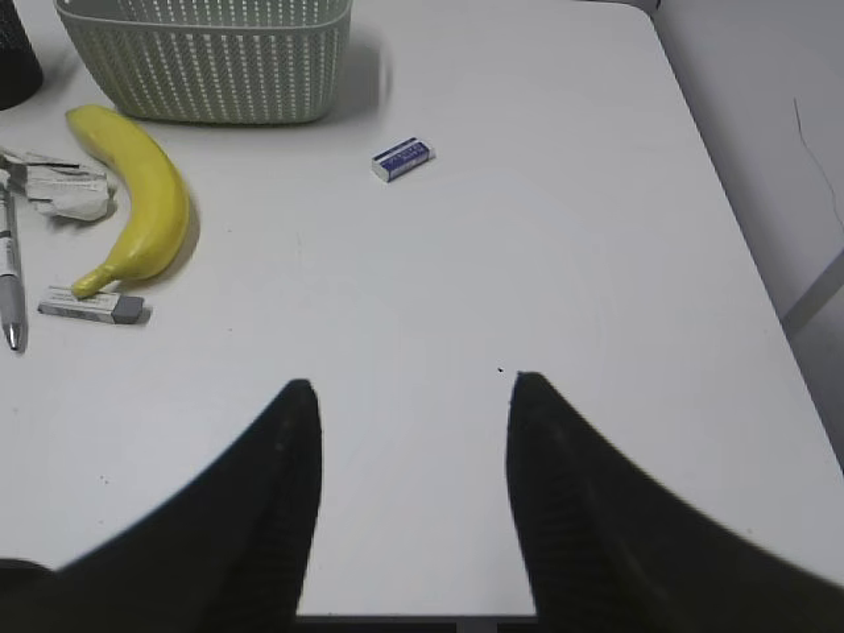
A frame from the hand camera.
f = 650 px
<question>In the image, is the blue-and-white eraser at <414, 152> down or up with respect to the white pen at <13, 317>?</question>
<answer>up</answer>
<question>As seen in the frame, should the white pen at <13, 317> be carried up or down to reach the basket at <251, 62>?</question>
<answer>up</answer>
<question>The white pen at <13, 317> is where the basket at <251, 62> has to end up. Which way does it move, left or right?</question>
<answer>left</answer>
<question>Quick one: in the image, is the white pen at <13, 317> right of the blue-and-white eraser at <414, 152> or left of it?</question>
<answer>left</answer>
